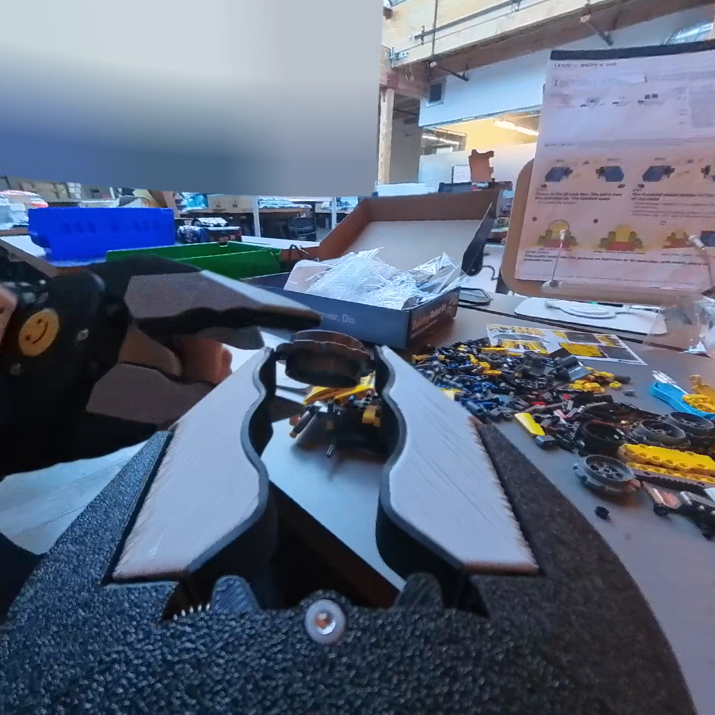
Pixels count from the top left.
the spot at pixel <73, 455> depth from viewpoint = 16 centimeters
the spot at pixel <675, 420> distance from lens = 35 centimeters
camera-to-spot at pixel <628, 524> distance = 25 centimeters
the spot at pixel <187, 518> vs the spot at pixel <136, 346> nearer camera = the spot at pixel <187, 518>
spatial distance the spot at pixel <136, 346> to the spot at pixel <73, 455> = 6 centimeters
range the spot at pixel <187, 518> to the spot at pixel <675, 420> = 42 centimeters
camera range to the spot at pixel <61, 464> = 124 centimeters
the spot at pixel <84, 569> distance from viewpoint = 6 centimeters
